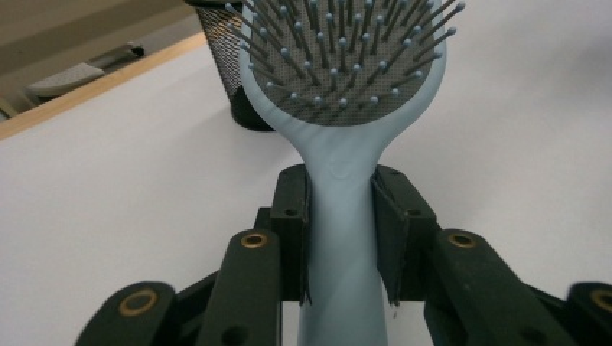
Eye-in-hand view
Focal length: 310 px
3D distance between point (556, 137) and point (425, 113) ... 8.3 cm.
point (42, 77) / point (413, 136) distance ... 138.2 cm.
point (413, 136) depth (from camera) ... 22.0 cm.
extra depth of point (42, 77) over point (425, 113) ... 87.0 cm.
